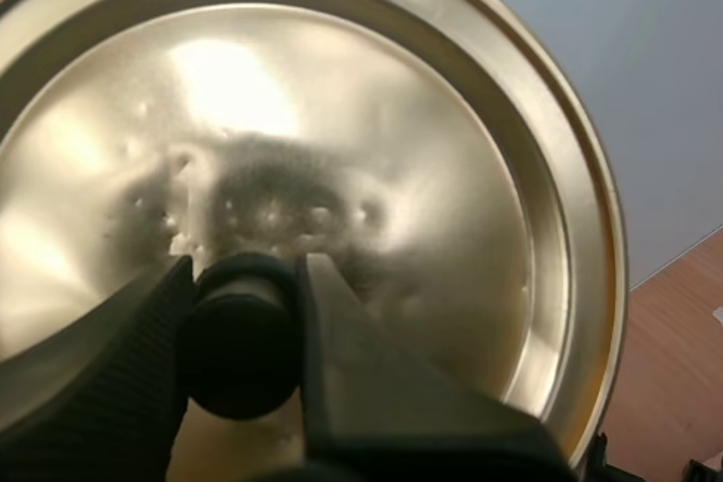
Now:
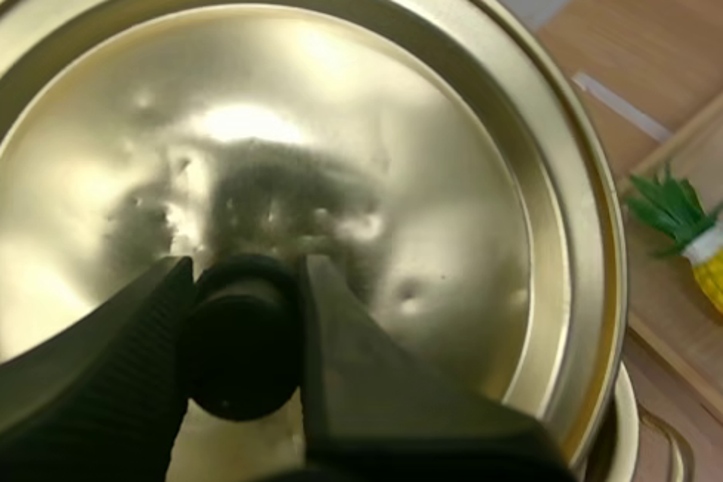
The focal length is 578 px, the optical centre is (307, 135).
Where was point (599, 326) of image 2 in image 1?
moved
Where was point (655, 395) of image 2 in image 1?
out of view
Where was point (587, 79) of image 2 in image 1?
out of view
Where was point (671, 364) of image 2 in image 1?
out of view
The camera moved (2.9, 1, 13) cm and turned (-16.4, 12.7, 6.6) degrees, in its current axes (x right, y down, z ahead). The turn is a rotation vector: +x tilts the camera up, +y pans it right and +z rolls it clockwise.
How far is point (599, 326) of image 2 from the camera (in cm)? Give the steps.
Match in image 1: it moved, so can't triangulate
Estimated depth ≈ 13.0 cm
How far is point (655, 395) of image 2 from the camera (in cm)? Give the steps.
Match in image 1: out of view, so can't triangulate
Estimated depth ≈ 37.9 cm
